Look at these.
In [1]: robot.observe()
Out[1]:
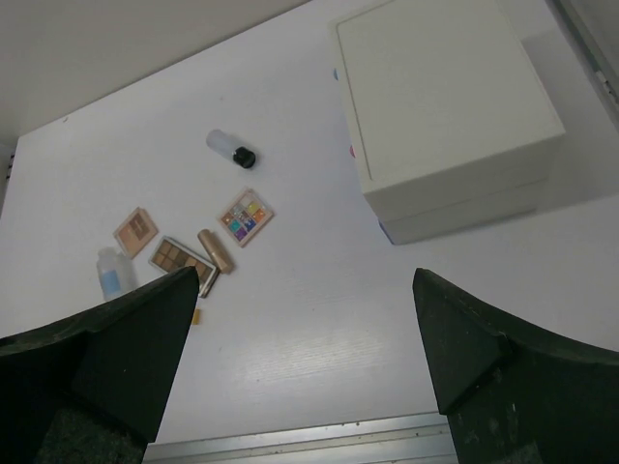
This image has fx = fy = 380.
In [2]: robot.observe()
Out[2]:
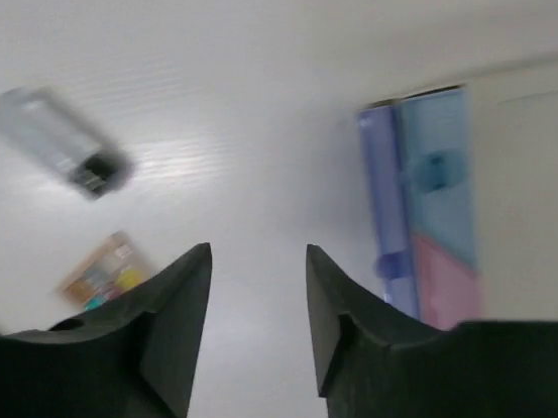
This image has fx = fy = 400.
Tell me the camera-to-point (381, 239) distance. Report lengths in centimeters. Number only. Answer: 31.9
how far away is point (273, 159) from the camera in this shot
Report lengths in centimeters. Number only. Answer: 30.5
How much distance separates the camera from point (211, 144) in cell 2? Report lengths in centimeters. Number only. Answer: 30.1
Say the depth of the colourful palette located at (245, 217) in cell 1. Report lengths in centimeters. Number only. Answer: 57.9
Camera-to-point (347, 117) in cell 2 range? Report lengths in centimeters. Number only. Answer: 30.1
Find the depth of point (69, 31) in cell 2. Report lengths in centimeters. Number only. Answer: 28.2
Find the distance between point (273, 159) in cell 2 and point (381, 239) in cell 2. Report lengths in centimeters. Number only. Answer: 10.8
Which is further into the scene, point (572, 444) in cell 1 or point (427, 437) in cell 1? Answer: point (427, 437) in cell 1
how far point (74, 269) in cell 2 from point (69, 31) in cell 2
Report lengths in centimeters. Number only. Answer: 18.2
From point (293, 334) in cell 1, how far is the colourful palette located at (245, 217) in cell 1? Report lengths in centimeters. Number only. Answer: 19.3
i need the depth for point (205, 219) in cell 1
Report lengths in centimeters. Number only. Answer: 60.9
